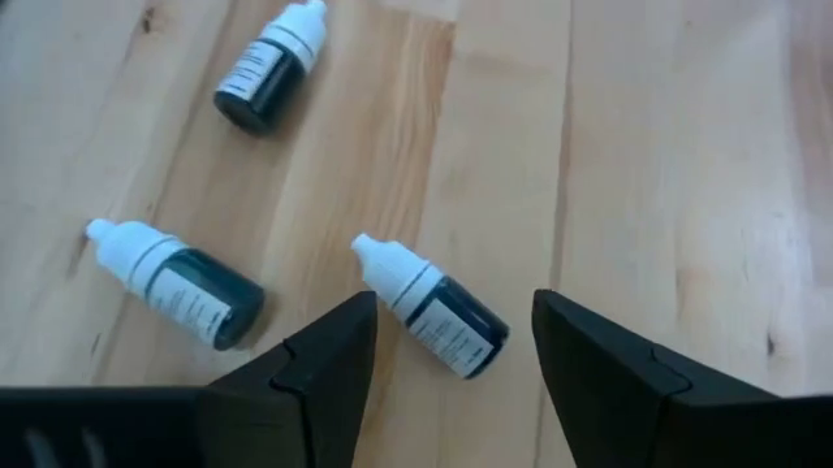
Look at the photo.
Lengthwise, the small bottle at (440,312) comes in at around 5.1 centimetres.
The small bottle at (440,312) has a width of 1.6 centimetres.
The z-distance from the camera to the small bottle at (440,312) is 10.8 centimetres.
